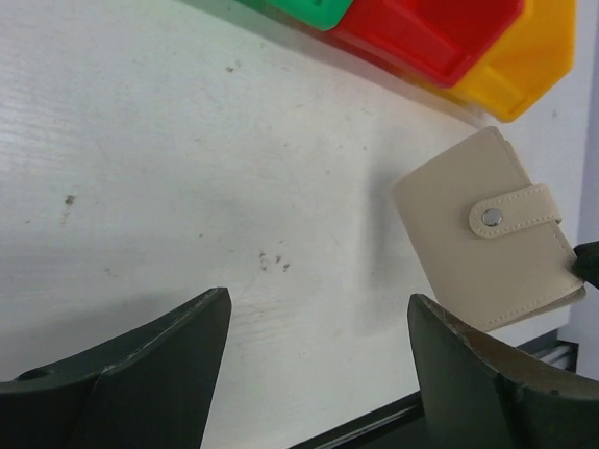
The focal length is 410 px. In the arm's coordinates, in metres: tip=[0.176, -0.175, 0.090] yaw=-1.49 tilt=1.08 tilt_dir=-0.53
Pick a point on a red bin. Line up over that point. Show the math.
Red bin: at (433, 39)
Where the gripper would land: (207, 280)
Offset right in the picture ≈ 0.124 m
Offset up in the picture ≈ 0.140 m
Picture right, in the arm's axes = (cos(yaw), sin(yaw)) = (cos(-1.49), sin(-1.49)) = (0.081, -0.997)
Picture up, in the arm's axes = (-sin(yaw), cos(yaw)) = (0.997, 0.081)
Move = offset right × picture right + offset up × picture up = 0.124 × (0.081, -0.997) + 0.140 × (0.997, 0.081) = (0.150, -0.112) m
New position = tip + move = (0.176, -0.175) + (0.150, -0.112) = (0.326, -0.287) m
Distance to move = √(0.150² + (-0.112)²) = 0.187 m
Lined up before the move (within 0.02 m)? 0.187 ≥ 0.02, so no
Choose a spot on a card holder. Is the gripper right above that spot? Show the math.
Card holder: at (496, 255)
Where the gripper would land: (207, 280)
Offset right in the picture ≈ 0.119 m
Offset up in the picture ≈ 0.012 m
Picture right, in the arm's axes = (cos(yaw), sin(yaw)) = (cos(-1.49), sin(-1.49)) = (0.081, -0.997)
Picture up, in the arm's axes = (-sin(yaw), cos(yaw)) = (0.997, 0.081)
Move = offset right × picture right + offset up × picture up = 0.119 × (0.081, -0.997) + 0.012 × (0.997, 0.081) = (0.022, -0.118) m
New position = tip + move = (0.176, -0.175) + (0.022, -0.118) = (0.198, -0.293) m
Distance to move = √(0.022² + (-0.118)²) = 0.120 m
Lined up (within 0.02 m)? 0.120 ≥ 0.02, so no
